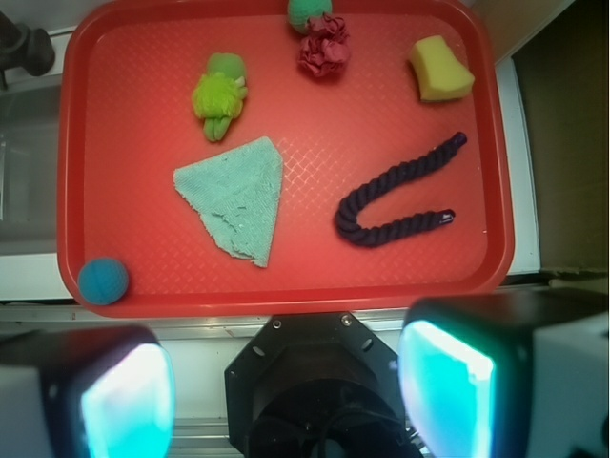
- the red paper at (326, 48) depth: 25.6 cm
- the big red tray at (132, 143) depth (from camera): 28.3 cm
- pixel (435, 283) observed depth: 28.2 cm
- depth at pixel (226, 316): 27.7 cm
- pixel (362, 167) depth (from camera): 28.6 cm
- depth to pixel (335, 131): 28.7 cm
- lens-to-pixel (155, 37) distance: 29.0 cm
